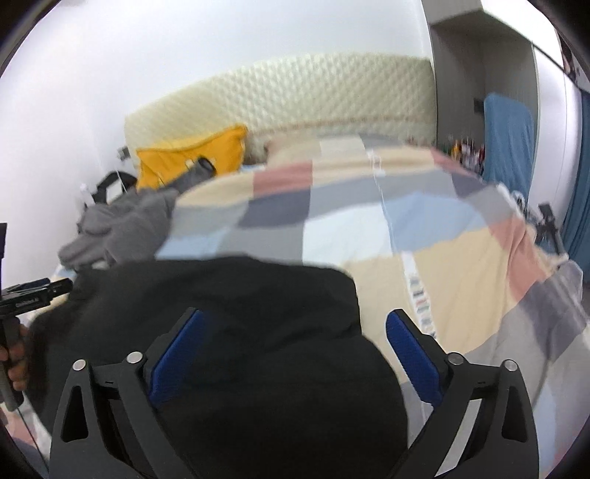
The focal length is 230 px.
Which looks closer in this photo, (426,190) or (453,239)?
(453,239)

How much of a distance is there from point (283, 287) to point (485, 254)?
40.1cm

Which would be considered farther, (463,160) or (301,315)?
(463,160)

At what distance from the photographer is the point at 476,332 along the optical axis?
22.3cm

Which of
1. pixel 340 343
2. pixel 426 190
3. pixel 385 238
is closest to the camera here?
pixel 340 343

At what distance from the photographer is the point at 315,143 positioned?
83.7 centimetres

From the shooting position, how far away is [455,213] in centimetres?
44.1

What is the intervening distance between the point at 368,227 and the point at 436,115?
3.164ft

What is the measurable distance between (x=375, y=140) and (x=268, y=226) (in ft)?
2.008

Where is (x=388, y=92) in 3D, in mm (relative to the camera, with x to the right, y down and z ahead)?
(455, -729, 828)

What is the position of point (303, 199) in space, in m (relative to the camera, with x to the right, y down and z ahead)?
(0.030, -0.124, 0.605)

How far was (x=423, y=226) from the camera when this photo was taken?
430 millimetres

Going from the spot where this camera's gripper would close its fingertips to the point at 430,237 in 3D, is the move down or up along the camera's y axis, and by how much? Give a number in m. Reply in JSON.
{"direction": "up", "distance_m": 0.054}

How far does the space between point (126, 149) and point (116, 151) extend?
0.117 m

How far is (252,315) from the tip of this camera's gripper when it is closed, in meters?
0.093

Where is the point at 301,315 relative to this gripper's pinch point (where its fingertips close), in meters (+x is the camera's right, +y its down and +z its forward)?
(0.008, 0.034, 0.091)

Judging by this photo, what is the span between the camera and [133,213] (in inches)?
22.21

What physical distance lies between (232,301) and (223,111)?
41.93 inches

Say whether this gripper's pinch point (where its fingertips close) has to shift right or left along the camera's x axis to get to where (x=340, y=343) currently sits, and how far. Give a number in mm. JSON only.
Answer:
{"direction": "right", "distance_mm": 44}

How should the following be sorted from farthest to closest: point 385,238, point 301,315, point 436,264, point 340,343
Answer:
1. point 385,238
2. point 436,264
3. point 301,315
4. point 340,343

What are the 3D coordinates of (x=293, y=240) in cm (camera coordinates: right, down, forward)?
(0.2, -1.2, 48.5)

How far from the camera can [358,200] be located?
1.754ft

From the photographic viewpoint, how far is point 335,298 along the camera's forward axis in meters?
0.248

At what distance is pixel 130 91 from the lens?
0.892 meters

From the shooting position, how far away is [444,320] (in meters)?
0.262

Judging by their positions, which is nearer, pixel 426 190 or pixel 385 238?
pixel 385 238

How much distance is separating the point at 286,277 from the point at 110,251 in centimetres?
54.1
